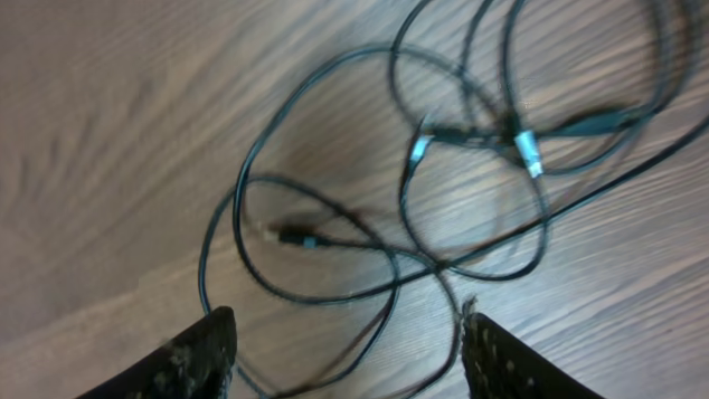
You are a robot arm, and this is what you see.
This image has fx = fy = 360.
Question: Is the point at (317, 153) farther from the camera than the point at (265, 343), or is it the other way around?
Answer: the point at (265, 343)

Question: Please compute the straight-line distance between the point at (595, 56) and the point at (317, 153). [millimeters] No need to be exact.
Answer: 187 millimeters

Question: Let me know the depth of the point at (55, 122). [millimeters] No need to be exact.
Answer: 252 millimeters

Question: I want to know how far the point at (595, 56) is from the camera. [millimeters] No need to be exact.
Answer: 224 millimeters

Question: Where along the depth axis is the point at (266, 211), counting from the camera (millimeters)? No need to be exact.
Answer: 265 millimeters

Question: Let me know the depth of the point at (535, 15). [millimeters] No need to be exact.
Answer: 218 millimeters

